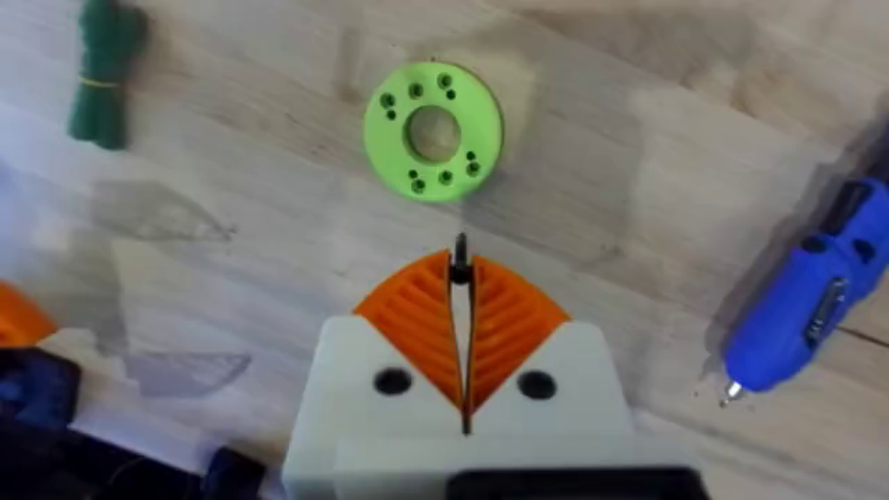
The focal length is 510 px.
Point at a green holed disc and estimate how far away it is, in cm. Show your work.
Pixel: (427, 84)
Edges: (364, 131), (502, 131)
Apparent span = 502 − 364 = 138 px
Actual span ≈ 8.9 cm
Distance = focal length × actual span / apparent span = 510 × 8.9 / 138 = 32.9 cm
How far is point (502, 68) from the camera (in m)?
0.329
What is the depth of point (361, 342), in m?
0.148
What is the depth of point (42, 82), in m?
0.353
